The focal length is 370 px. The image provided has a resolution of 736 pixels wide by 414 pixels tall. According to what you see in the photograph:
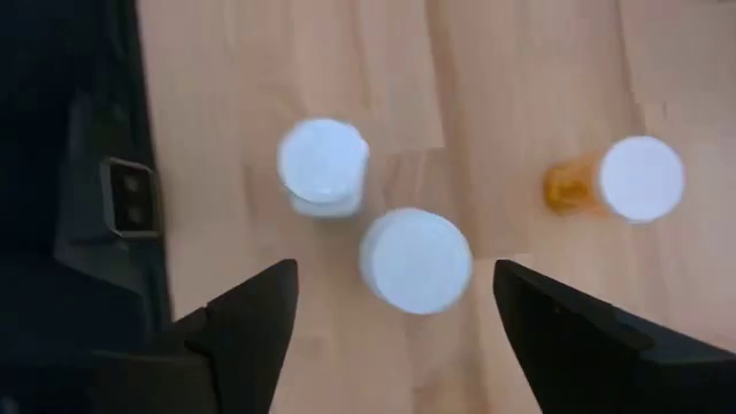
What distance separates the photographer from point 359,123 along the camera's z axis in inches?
9.97

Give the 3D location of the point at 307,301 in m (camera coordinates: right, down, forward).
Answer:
(-0.039, 0.061, 0.247)

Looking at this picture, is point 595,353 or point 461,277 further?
point 461,277

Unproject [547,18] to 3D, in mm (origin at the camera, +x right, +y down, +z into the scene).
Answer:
(128, -134, 261)

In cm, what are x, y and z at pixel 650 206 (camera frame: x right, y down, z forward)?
(14.5, -0.2, 18.9)

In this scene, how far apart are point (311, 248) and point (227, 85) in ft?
0.408

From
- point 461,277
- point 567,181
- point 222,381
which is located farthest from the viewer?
point 567,181

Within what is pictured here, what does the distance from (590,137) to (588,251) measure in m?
0.079

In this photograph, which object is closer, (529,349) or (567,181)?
(529,349)

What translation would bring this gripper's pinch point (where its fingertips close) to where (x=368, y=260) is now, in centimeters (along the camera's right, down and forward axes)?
(-1.0, 0.3, 5.1)

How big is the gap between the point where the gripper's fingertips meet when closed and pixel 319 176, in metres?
0.074

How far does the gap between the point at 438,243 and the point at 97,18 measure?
0.897 ft

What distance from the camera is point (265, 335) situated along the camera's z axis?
7.9cm

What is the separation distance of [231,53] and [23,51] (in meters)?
0.136

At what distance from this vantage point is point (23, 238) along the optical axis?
23.9 cm

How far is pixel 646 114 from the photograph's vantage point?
0.261 metres

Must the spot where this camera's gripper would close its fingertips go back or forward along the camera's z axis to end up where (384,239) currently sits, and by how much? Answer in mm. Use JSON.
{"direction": "forward", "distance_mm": 48}

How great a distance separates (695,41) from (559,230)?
0.554 feet

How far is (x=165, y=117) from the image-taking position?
0.250 meters

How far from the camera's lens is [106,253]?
23.4 cm

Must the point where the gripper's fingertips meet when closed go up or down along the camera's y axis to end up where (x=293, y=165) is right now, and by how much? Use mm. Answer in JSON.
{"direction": "up", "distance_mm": 38}

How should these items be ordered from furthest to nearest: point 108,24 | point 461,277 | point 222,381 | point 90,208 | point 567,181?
point 108,24 → point 567,181 → point 90,208 → point 461,277 → point 222,381

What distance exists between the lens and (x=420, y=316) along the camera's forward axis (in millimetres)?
249

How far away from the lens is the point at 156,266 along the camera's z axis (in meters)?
0.241

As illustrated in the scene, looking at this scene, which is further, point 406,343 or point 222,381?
point 406,343

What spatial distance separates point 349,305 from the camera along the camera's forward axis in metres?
0.248

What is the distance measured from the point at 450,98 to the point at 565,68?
8.5 cm
